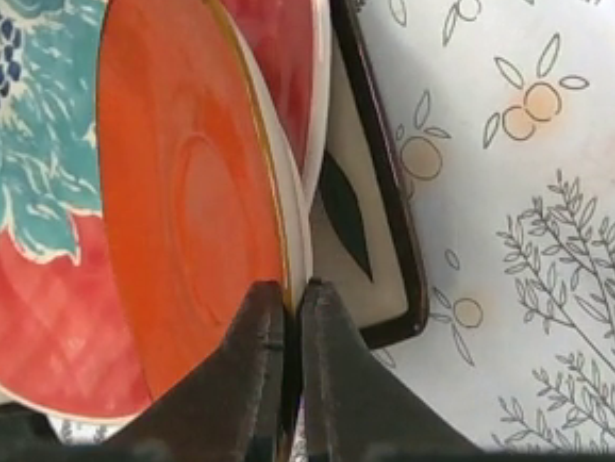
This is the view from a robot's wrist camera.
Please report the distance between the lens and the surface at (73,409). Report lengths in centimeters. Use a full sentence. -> Seen from the camera, the surface at (73,409) lies at a depth of 26.7 centimeters.
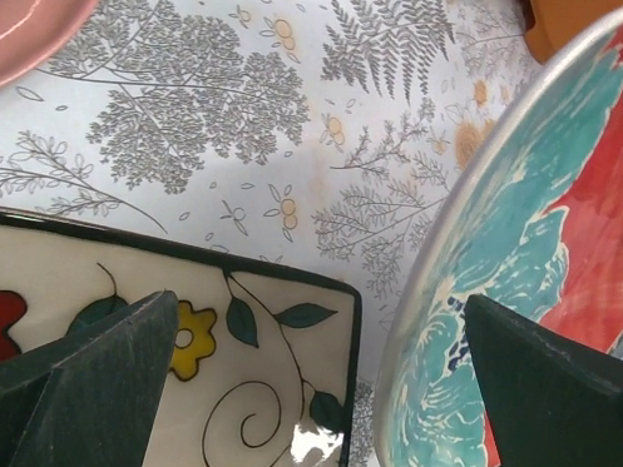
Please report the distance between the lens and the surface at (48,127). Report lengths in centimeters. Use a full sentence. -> Seen from the camera, the surface at (48,127) lies at a depth of 18.7 centimeters.
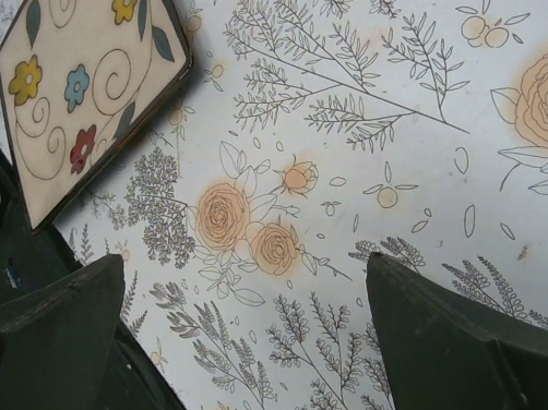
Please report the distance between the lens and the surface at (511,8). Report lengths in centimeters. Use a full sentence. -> Seen from the camera, the surface at (511,8) lies at a depth of 17.1 centimeters.
